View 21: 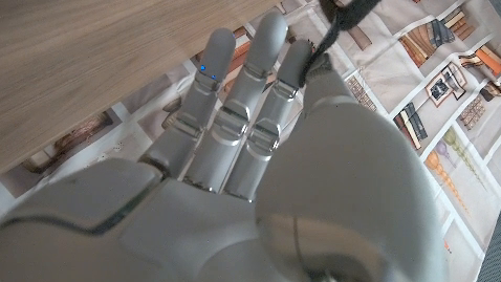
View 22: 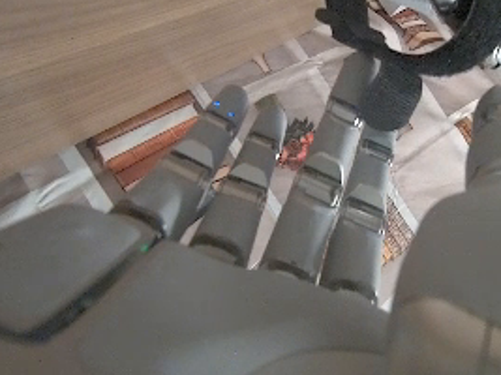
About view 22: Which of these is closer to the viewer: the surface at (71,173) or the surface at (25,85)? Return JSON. {"value": "surface at (25,85)"}
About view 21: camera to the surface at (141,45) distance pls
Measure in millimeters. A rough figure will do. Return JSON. {"value_mm": 331}
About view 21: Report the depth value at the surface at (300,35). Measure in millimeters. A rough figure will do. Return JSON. {"value_mm": 576}
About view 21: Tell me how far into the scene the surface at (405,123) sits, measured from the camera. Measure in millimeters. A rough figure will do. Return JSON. {"value_mm": 618}
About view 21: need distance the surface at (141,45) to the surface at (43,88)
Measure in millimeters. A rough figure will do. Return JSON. {"value_mm": 120}
